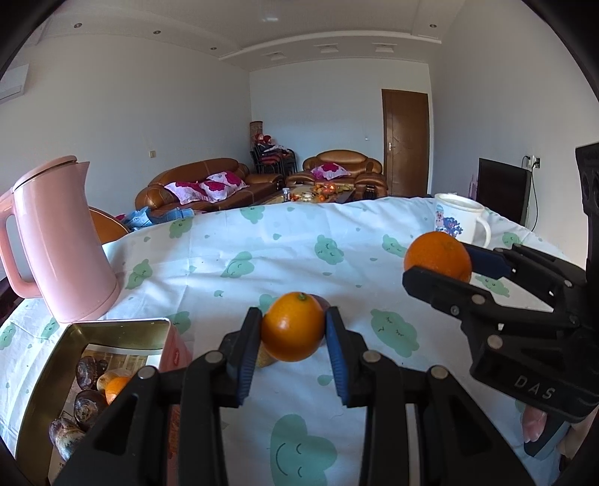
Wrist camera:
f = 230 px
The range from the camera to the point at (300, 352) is 10.4 centimeters.
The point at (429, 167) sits 345.3 centimeters from the camera.
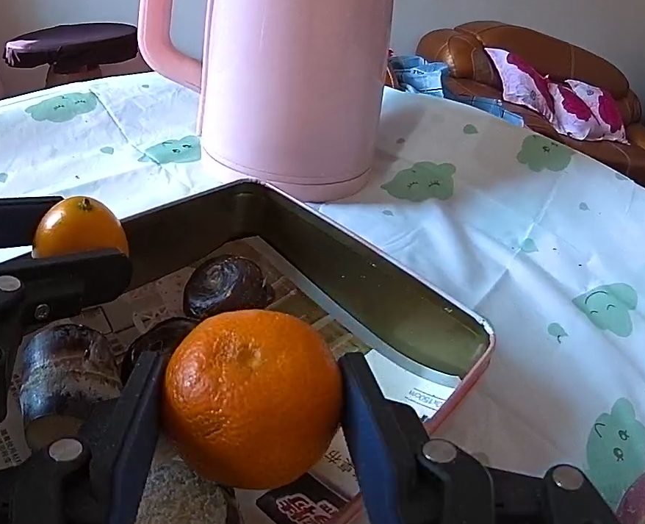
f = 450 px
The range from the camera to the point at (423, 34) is 240.4 centimeters.
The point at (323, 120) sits 28.9 centimeters from the camera.
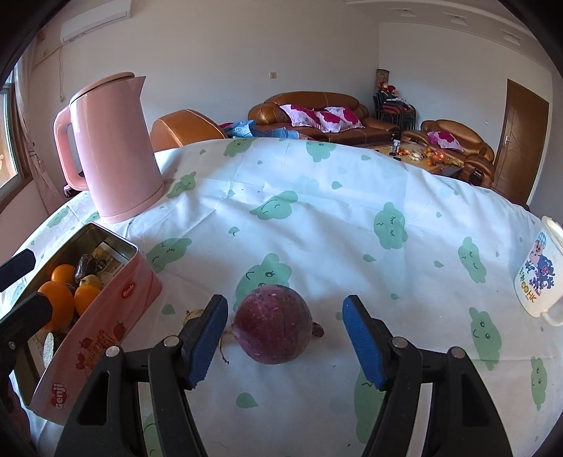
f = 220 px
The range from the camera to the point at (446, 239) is 21.6 centimeters.
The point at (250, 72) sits 197.6 centimeters from the camera.
